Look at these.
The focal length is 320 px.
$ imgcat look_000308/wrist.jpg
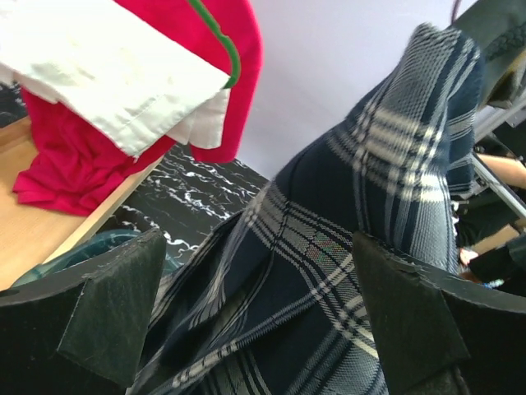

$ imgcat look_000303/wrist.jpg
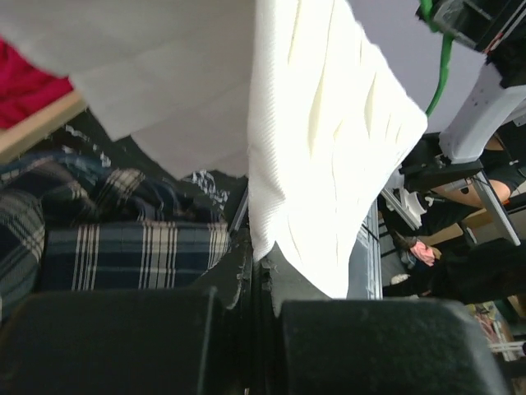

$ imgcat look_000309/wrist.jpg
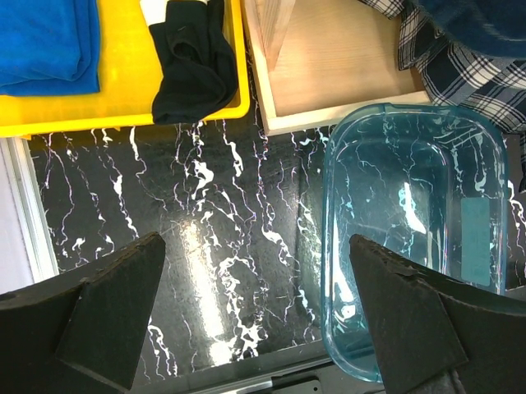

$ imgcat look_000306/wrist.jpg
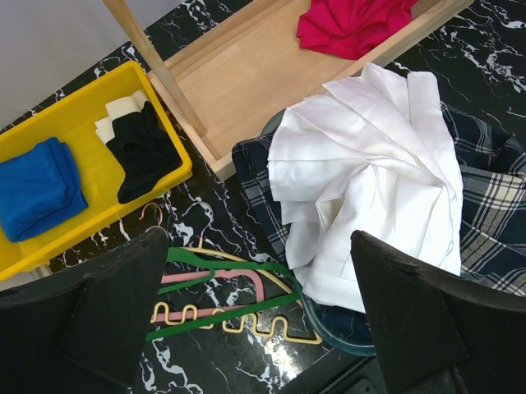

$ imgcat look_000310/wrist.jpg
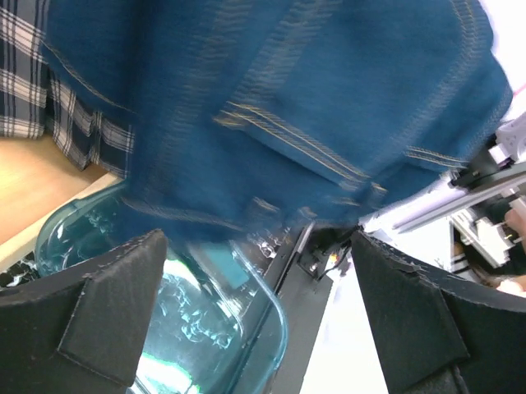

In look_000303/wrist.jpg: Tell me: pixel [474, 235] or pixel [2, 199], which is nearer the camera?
Pixel [2, 199].
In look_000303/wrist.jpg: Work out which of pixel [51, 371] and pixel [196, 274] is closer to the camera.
Pixel [51, 371].
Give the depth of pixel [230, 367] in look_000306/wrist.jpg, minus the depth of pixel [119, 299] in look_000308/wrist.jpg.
0.388 meters.
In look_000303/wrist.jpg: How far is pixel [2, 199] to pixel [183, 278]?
0.192 meters.
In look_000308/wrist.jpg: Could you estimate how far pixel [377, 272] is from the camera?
0.119 meters.
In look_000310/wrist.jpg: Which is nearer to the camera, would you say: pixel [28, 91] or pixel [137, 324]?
Pixel [137, 324].
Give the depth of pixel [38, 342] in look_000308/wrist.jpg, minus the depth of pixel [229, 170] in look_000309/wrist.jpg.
-0.416 meters.
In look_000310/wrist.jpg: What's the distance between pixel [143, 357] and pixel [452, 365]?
0.477 meters.
